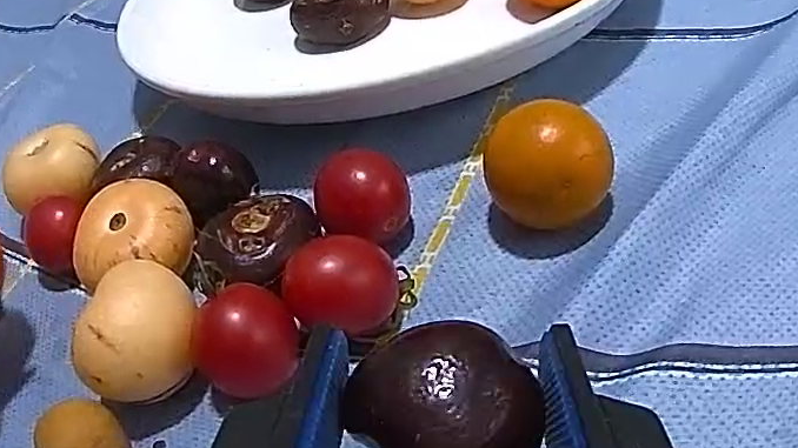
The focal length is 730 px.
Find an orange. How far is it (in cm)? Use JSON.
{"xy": [547, 165], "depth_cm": 19.7}
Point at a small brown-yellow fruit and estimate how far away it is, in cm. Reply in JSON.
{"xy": [84, 447], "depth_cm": 15.5}
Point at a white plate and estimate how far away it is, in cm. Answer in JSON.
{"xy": [227, 59], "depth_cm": 32.0}
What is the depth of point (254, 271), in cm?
19.9
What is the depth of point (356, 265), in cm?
18.5
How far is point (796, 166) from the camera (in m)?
0.214
